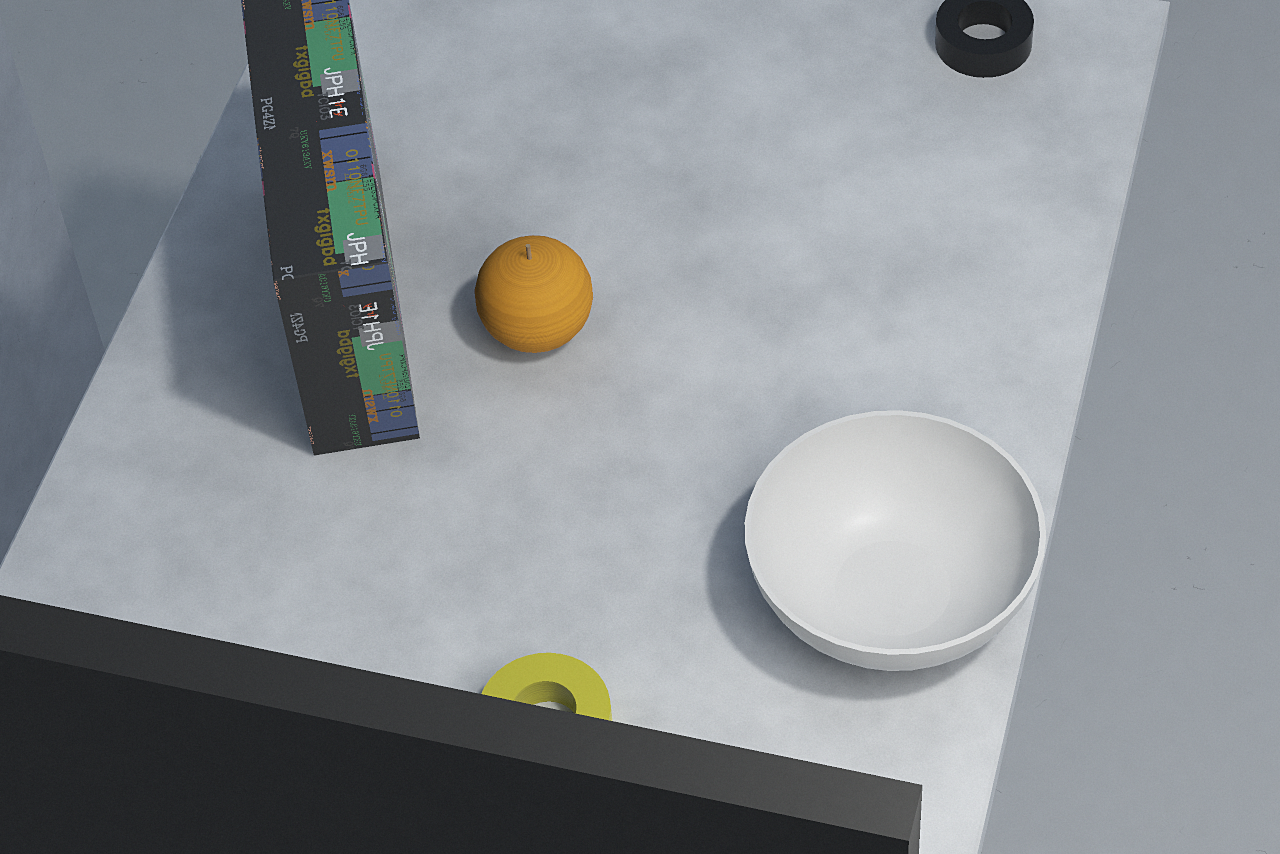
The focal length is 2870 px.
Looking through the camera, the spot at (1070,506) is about 2.34 m away.
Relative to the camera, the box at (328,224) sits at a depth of 1.44 m.
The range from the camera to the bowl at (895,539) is 1.48 m.
